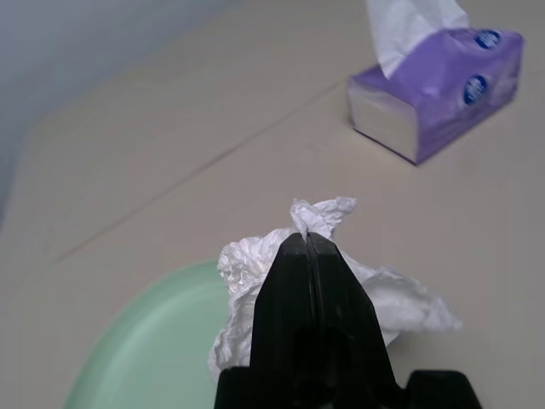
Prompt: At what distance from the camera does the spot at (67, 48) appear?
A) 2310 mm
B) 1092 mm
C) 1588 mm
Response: B

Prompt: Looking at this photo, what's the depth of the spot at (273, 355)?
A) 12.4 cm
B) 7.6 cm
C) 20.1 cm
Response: B

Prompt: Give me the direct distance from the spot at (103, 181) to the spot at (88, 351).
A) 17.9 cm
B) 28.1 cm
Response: B

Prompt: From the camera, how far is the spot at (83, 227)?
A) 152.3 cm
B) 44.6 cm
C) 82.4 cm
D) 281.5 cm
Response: B

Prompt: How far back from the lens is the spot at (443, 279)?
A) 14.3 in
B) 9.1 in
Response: B

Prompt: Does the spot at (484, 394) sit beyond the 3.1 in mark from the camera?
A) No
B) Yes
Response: B

